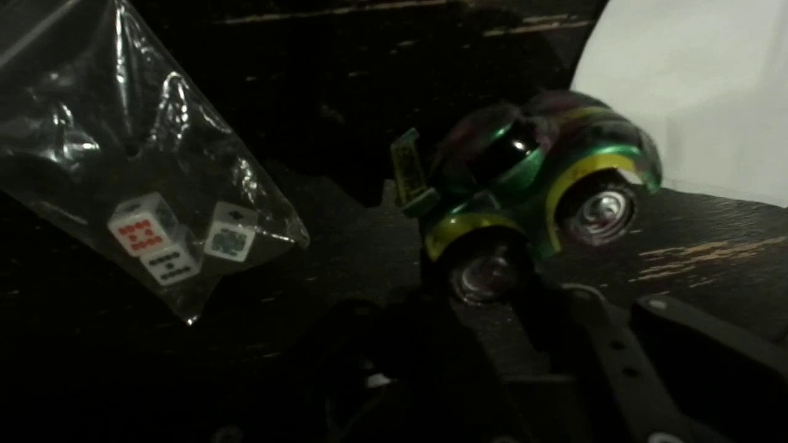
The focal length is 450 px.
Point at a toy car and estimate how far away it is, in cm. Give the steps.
Location: (529, 187)
Edges: (504, 102), (550, 256)
Apparent size = √((550 − 504)² + (256 − 102)²) = 161 px
Actual size ≈ 5.1 cm
Distance = focal length × actual size ÷ apparent size = 450 × 5.1 ÷ 161 = 14.3 cm
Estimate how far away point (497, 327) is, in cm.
25.8
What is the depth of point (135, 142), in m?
0.15
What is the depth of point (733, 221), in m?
0.25
